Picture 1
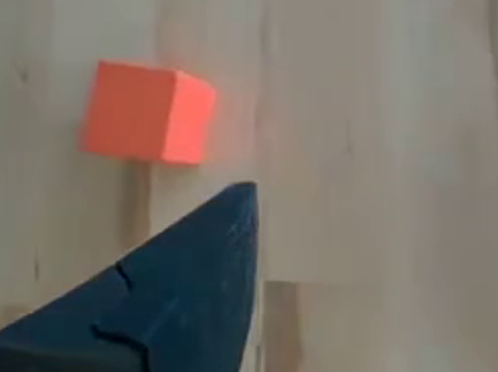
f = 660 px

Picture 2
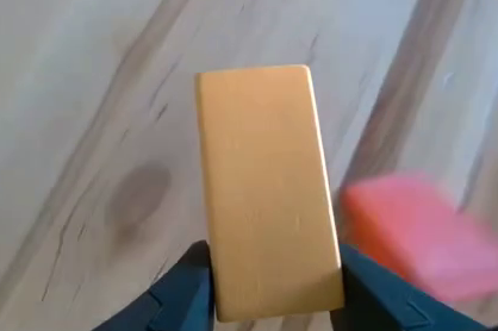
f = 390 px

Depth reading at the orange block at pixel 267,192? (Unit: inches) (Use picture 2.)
The picture puts the orange block at pixel 267,192 at a depth of 3.4 inches.

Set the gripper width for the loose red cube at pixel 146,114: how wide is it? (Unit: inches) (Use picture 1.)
The width of the loose red cube at pixel 146,114 is 1.2 inches.

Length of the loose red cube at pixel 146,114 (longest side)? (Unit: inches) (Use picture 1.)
Taking its longest dimension, the loose red cube at pixel 146,114 measures about 1.7 inches.

